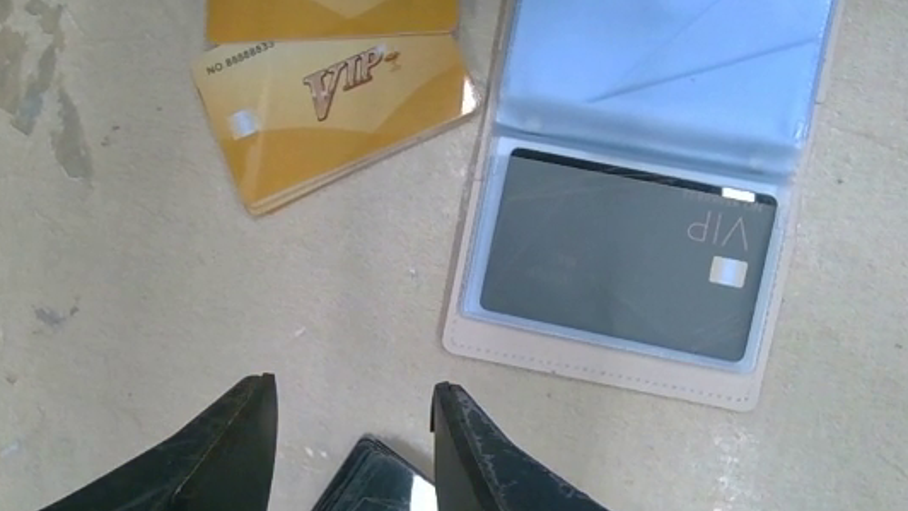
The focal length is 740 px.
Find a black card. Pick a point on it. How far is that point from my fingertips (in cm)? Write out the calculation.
Where the fingertips would meet: at (352, 397), depth ≈ 14.8 cm
Black card: at (628, 248), depth ≈ 24.1 cm
Forward = object depth - fingertip depth = 24.1 - 14.8 = 9.3 cm
Right of the fingertips ≈ 8.6 cm
Down from the fingertips ≈ -3.3 cm
Distance = √(forward² + right² + down²) = √(9.3² + 8.6² + (-3.3)²) = 13.1 cm
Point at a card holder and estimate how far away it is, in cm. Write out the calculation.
Position in the image: (669, 21)
Opposite edges: (488, 104), (801, 167)
Size in pixels = √((801 - 488)² + (167 - 104)²) = 319 px
Physical size ≈ 10.2 cm
Depth = focal length × physical size / size in pixels = 740 × 10.2 / 319 = 23.7 cm
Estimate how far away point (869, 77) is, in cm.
23.2
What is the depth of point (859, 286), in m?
0.24
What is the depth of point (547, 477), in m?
0.10
